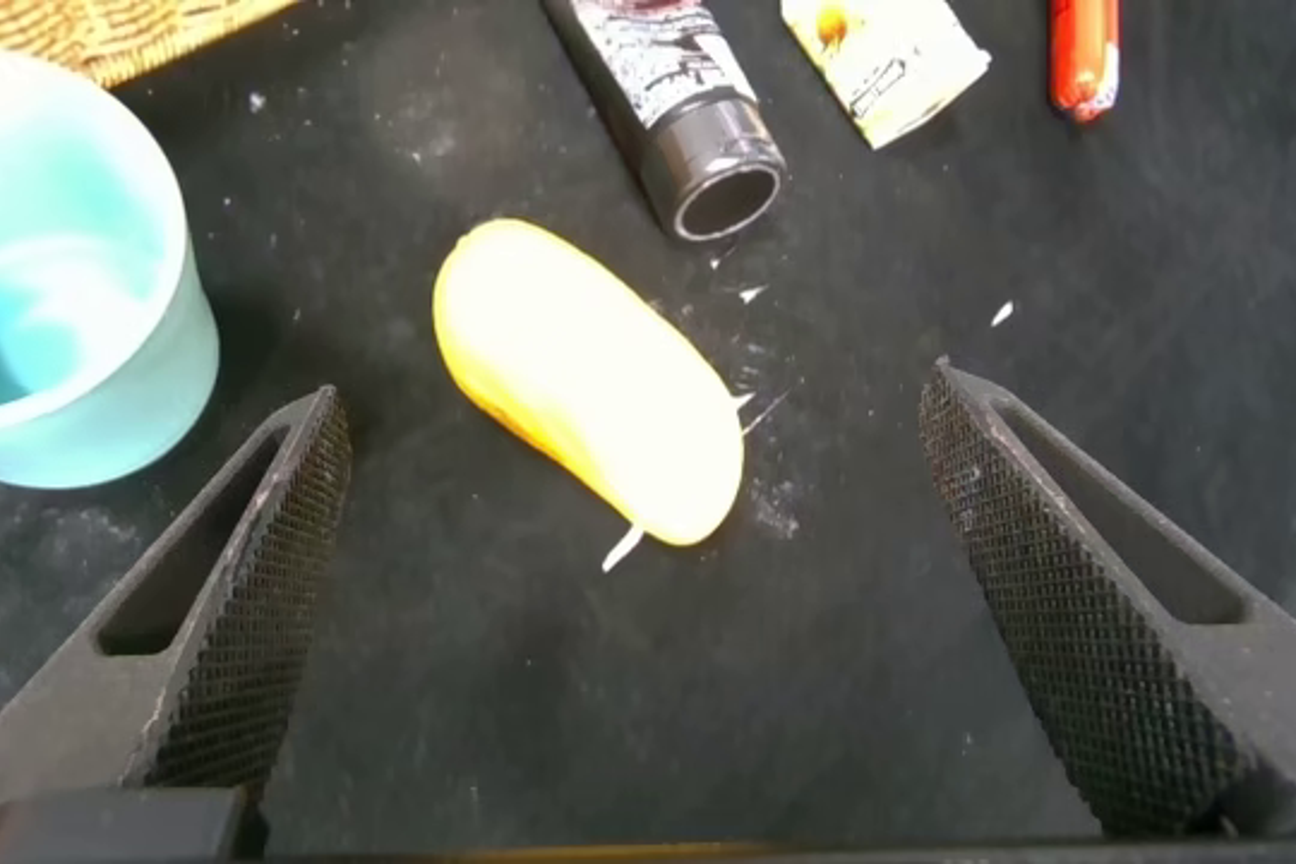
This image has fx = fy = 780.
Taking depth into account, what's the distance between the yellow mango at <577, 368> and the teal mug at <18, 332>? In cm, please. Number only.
16.5

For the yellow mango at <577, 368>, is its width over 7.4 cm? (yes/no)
No

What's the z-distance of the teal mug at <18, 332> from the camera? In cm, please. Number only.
22.7

